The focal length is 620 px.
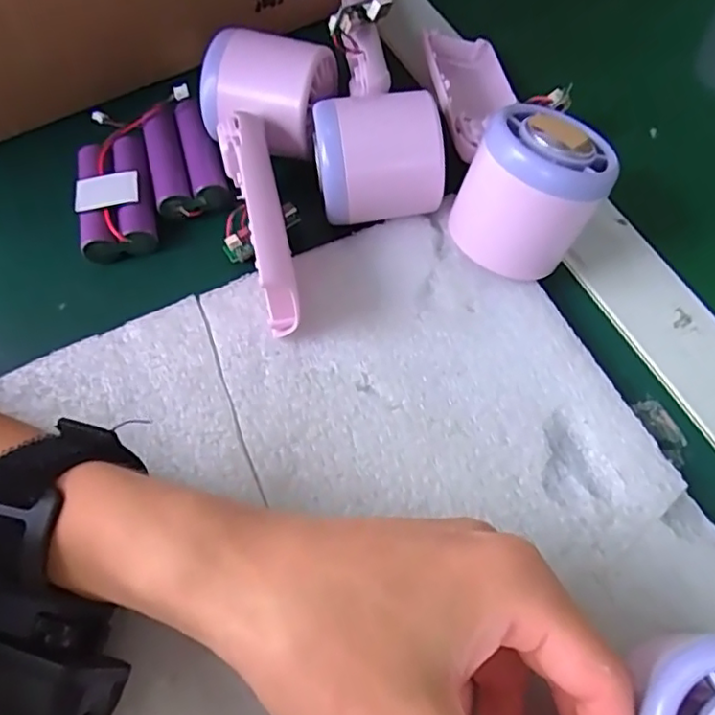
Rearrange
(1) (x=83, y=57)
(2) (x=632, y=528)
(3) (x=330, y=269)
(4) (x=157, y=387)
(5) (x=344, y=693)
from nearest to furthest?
(5) (x=344, y=693) < (2) (x=632, y=528) < (4) (x=157, y=387) < (3) (x=330, y=269) < (1) (x=83, y=57)

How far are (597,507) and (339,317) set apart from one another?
13.1 centimetres

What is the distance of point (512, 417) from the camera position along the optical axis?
0.814ft

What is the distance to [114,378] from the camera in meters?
0.265

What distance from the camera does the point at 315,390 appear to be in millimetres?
258

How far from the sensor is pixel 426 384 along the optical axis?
0.838ft

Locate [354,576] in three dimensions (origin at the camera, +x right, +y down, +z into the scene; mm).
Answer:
(-1, 56, 157)

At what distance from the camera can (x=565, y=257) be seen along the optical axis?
28.5 centimetres

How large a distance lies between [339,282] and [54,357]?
0.132 metres

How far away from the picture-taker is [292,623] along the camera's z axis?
149mm

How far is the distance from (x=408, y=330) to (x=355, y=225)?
6.4cm

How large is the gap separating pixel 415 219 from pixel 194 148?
0.128m

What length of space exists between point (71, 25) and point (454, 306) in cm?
37.4

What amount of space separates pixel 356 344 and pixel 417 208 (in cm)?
8.0

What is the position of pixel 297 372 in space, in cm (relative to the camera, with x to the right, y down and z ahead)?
(-2.6, 0.6, 26.3)

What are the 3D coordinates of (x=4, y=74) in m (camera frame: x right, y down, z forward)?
(-0.271, -0.217, 0.473)

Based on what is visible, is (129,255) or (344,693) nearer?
(344,693)

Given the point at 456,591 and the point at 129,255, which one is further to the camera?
the point at 129,255

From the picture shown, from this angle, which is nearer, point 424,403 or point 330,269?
point 424,403

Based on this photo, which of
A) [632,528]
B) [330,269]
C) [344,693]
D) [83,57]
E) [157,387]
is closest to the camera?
[344,693]

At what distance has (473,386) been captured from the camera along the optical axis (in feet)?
0.835

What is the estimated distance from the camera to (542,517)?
232 mm

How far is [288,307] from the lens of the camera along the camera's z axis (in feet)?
0.832
